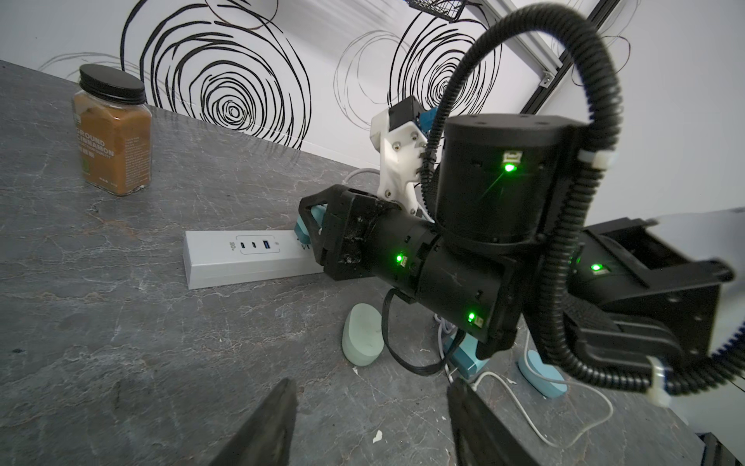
Measured sideways from the fingers, the position of the headset at (x=363, y=338) is 0.6 cm left.
The strip at (x=241, y=259) lies to the gripper's left.
The headset at (x=363, y=338) appears at a camera distance of 25.6 cm.
The strip at (x=241, y=259) has a depth from the camera of 24.9 cm.
